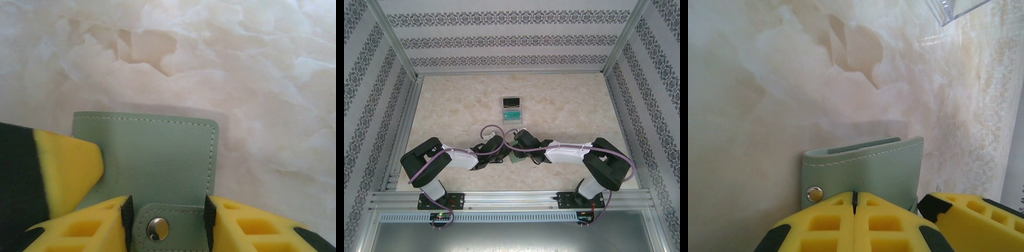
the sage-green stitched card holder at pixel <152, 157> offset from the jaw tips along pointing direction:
0.02 metres
